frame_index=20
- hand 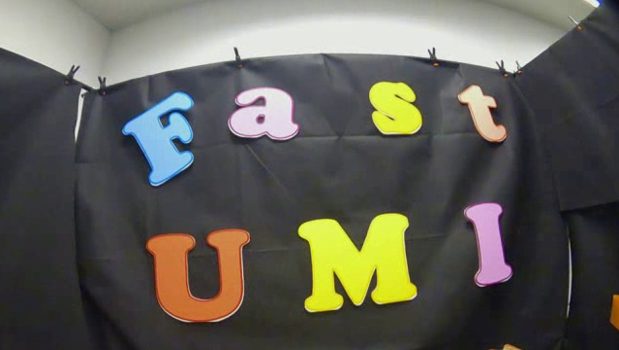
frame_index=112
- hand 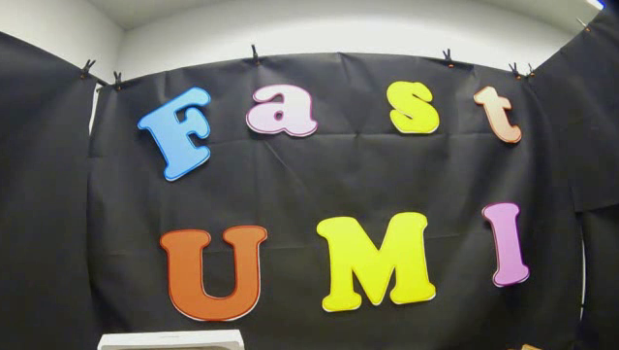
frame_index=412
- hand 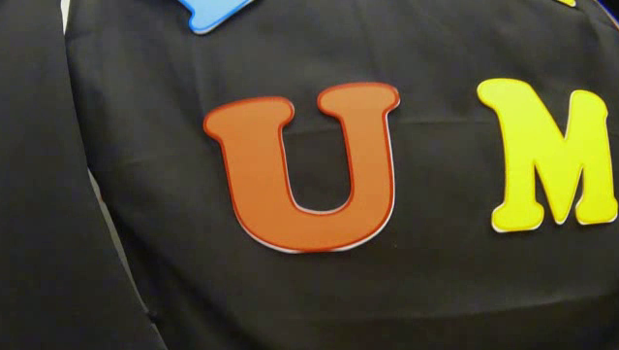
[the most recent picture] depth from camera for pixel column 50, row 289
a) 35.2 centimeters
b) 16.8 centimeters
a
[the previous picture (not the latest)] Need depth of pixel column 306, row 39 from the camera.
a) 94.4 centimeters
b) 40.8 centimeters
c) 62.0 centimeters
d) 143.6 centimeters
d
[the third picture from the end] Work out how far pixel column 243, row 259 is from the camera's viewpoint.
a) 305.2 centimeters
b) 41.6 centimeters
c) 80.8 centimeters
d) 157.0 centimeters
c
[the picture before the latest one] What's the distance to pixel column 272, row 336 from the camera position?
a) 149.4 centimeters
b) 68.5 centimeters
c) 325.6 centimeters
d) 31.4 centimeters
b
